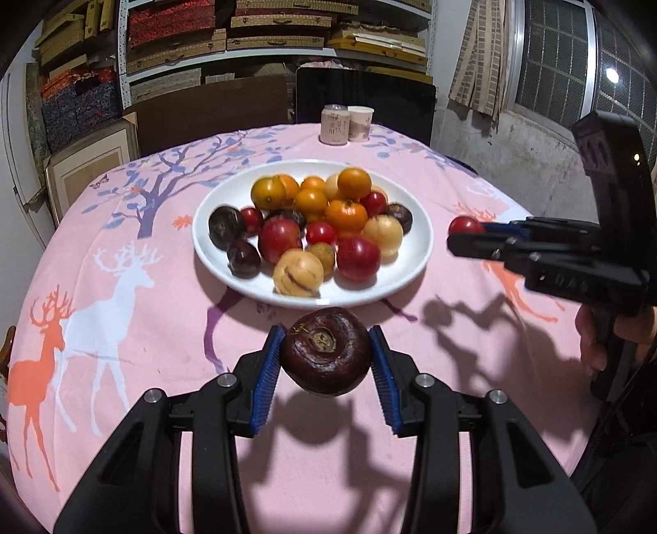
Input: Looking at this image, is the red tomato at (359, 256) narrow enough for a gripper whose fingers open to 6 centimetres? Answer yes or no.
Output: Yes
Input: To get to the red tomato at (359, 256), must the dark purple fruit at (226, 223) move right or left in the picture?
Output: Right
Input: To reach the paper cup at (359, 113), does the white plate at (210, 258) need to go left or right, judging by the image?
Output: Right
Input: Does moving the red tomato at (359, 256) to where the paper cup at (359, 113) is mean moving it farther from the camera or closer to the camera?
Output: Farther
Input: Relative to where the white plate at (210, 258) is in the frame, is the paper cup at (359, 113) up or down?
Output: Up
Input: Picture-wise, is the paper cup at (359, 113) up or down from the dark purple fruit at (226, 223)?
Output: Up
Input: Direction in the image for moving the paper cup at (359, 113) to the red tomato at (359, 256)? Answer up or down.
Output: Down
